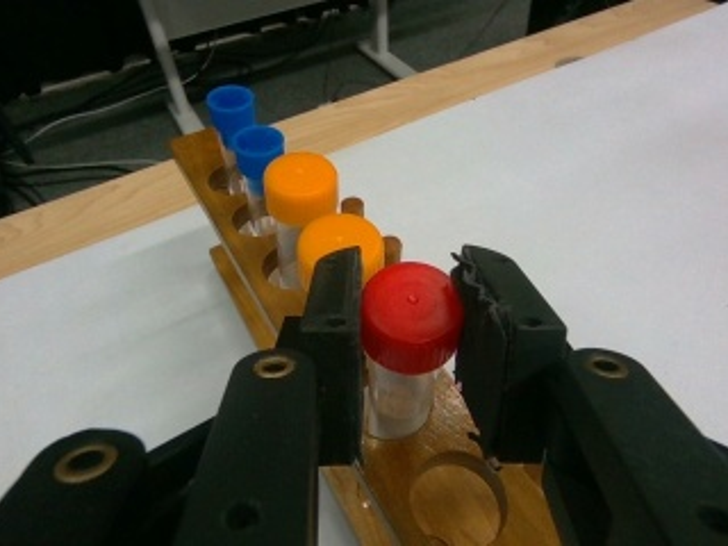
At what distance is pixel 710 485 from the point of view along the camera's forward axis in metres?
0.050

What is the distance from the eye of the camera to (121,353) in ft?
0.830

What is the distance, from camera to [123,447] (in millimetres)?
60

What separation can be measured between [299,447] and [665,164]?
0.368 meters

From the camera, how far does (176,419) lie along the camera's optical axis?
0.224 m

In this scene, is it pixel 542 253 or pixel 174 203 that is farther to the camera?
pixel 174 203

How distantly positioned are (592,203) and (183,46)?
6.315 ft

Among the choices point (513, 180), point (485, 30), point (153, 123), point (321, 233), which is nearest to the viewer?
point (321, 233)

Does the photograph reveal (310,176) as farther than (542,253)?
No

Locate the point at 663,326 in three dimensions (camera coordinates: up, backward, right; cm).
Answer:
(-2.7, -24.9, 15.1)

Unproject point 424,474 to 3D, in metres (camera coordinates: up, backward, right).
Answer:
(-0.049, -0.121, 0.015)

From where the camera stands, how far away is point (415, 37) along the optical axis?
1.978 m

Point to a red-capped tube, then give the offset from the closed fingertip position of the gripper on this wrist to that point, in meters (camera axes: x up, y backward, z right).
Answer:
(410, 326), offset (-0.002, 0.027, -0.001)

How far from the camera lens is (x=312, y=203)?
0.135 metres

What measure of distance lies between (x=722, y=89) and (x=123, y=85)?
187.8 centimetres

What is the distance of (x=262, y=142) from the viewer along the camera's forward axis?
0.164 metres

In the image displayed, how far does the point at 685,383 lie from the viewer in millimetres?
227

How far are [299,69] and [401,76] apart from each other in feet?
1.295
